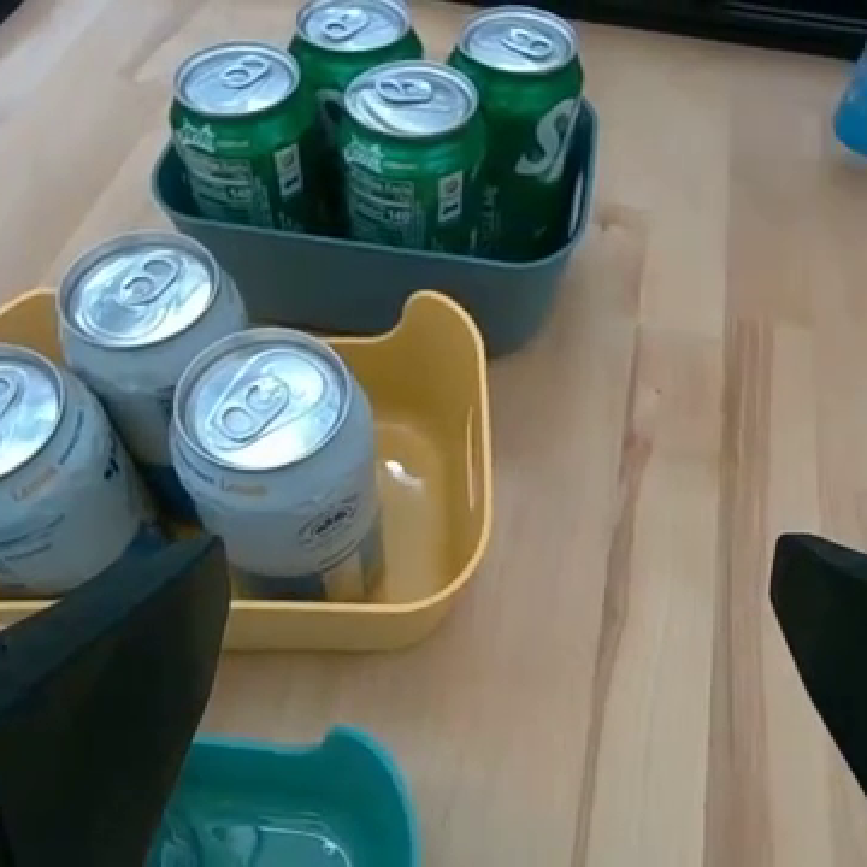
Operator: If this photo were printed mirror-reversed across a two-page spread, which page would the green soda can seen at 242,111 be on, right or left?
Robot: right
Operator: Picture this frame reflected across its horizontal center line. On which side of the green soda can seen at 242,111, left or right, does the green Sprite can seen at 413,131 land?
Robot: right
